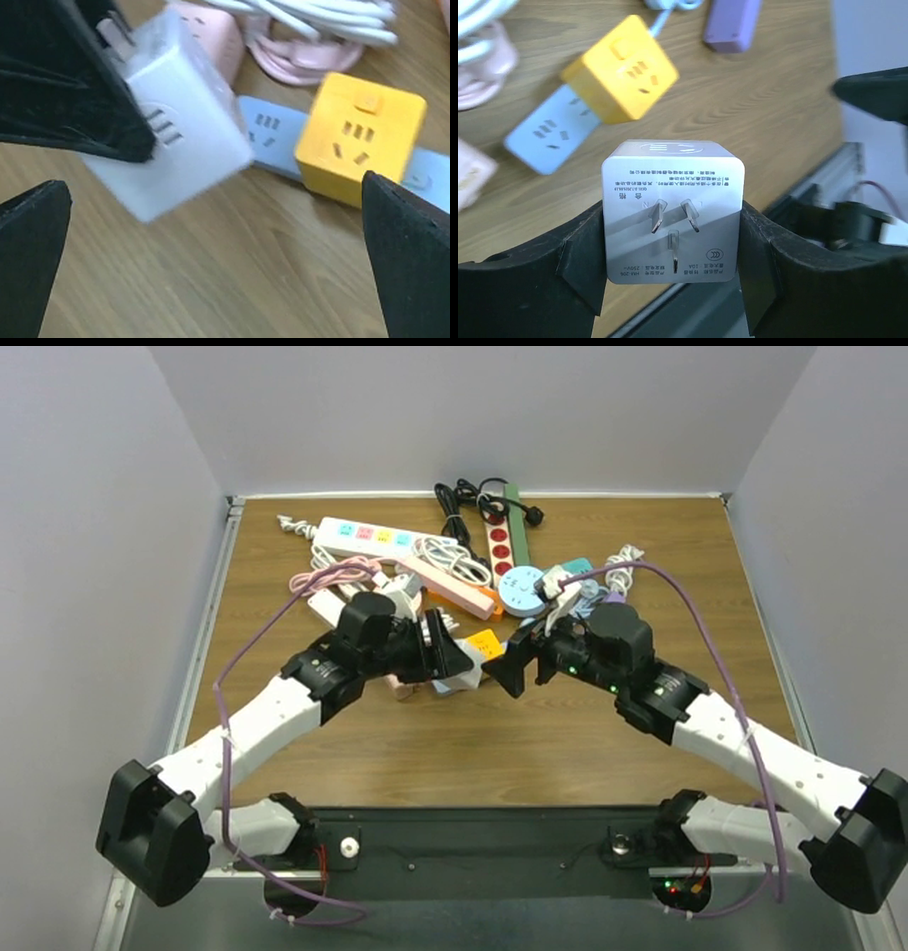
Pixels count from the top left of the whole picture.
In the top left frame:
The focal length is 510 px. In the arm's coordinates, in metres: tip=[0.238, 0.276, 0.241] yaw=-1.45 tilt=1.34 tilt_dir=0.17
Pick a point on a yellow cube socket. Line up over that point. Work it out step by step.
Yellow cube socket: at (359, 135)
Where the gripper would land: (297, 290)
Offset right in the image ≈ 0.049 m
Offset up in the image ≈ 0.068 m
Image right, in the arm's axes = (cos(yaw), sin(yaw)) = (cos(-1.45), sin(-1.45)) = (0.121, -0.993)
Image up, in the arm's axes = (-sin(yaw), cos(yaw)) = (0.993, 0.121)
Move = offset right × image right + offset up × image up = 0.049 × (0.121, -0.993) + 0.068 × (0.993, 0.121) = (0.073, -0.040) m
Target = tip + move = (0.238, 0.276) + (0.073, -0.040) = (0.311, 0.236) m
Length of the move = √(0.073² + (-0.040)²) = 0.083 m
Already lined up (within 0.02 m)? 0.083 ≥ 0.02, so no
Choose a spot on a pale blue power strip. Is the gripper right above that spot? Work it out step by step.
Pale blue power strip: at (266, 130)
Where the gripper would land: (297, 290)
Offset right in the image ≈ -0.011 m
Offset up in the image ≈ 0.105 m
Image right, in the arm's axes = (cos(yaw), sin(yaw)) = (cos(-1.45), sin(-1.45)) = (0.121, -0.993)
Image up, in the arm's axes = (-sin(yaw), cos(yaw)) = (0.993, 0.121)
Move = offset right × image right + offset up × image up = -0.011 × (0.121, -0.993) + 0.105 × (0.993, 0.121) = (0.103, 0.024) m
Target = tip + move = (0.238, 0.276) + (0.103, 0.024) = (0.341, 0.300) m
Length of the move = √(0.103² + 0.024²) = 0.106 m
Lined up (within 0.02 m)? 0.106 ≥ 0.02, so no
